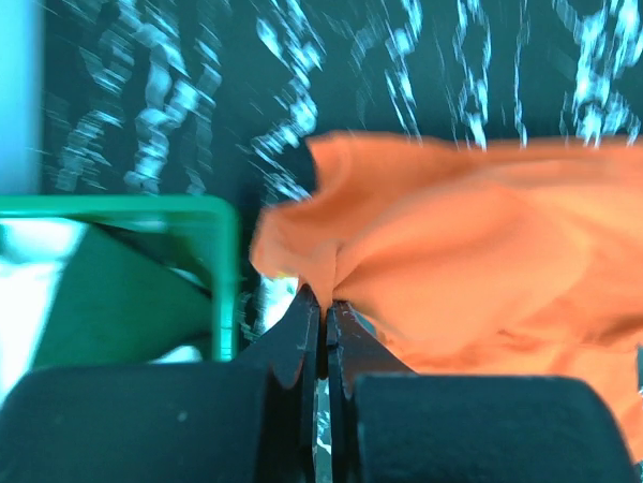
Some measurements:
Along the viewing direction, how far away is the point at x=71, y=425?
32 mm
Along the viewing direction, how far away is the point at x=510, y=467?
30 mm
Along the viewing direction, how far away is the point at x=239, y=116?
368 mm
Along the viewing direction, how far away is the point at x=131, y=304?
326 mm
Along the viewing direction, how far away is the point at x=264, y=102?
367 mm
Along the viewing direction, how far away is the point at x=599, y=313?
332 mm
